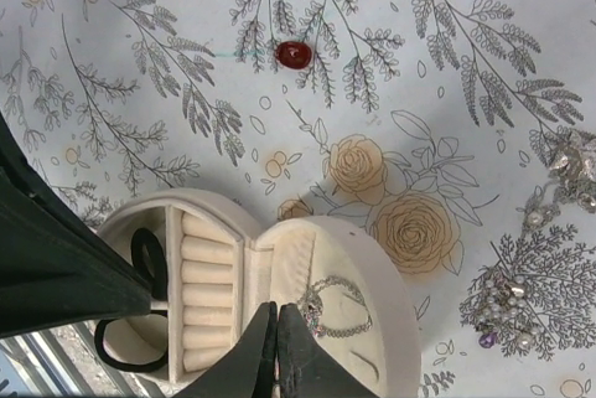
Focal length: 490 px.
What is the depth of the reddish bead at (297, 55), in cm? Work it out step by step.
Physical size ~ 1.7 cm
Edges: (275, 55), (311, 55)
Apparent size = 311 - 275 = 36 px
Depth = focal length * physical size / apparent size = 490 * 1.7 / 36 = 23.1 cm
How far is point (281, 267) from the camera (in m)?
0.22
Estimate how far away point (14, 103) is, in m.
0.30
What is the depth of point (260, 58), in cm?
23.5
